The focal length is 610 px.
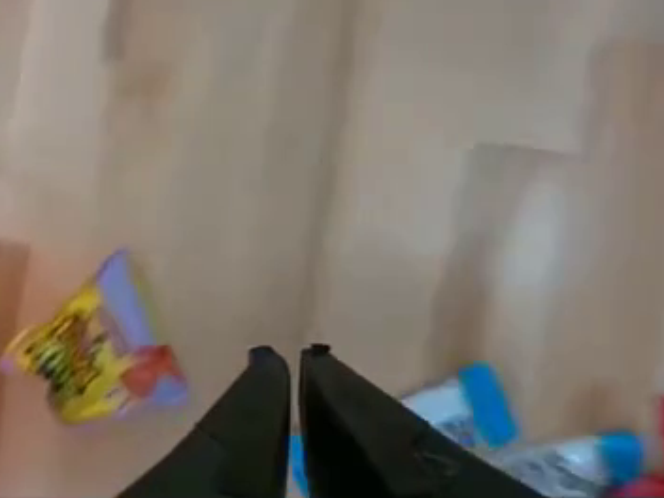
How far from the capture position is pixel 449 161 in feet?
0.89

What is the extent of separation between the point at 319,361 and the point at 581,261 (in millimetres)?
194

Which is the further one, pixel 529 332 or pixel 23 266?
pixel 23 266

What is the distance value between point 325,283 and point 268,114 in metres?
0.08

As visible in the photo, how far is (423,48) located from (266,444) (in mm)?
238

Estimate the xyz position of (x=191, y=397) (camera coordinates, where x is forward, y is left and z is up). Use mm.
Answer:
(276, 65, -69)

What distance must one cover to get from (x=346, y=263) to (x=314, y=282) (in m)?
0.02

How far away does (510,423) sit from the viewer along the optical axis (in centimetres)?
25.9

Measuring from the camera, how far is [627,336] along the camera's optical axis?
26.2cm

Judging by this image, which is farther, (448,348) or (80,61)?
(80,61)

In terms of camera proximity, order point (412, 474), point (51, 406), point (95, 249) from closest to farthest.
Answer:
point (412, 474), point (51, 406), point (95, 249)

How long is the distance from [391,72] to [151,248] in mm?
134

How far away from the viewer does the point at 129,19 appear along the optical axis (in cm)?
28.9

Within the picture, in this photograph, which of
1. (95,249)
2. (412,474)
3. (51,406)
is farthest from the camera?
(95,249)

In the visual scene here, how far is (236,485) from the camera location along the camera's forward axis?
0.194ft

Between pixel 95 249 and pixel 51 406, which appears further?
pixel 95 249

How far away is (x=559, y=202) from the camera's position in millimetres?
267

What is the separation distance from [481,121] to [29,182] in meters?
0.22

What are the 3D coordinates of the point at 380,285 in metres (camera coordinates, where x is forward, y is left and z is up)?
(0.272, -0.020, -0.016)

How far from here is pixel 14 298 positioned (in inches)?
11.29

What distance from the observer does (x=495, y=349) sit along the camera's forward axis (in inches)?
10.48

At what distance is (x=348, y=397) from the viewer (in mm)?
85

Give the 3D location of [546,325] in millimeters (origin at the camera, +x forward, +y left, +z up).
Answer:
(265, -86, -32)
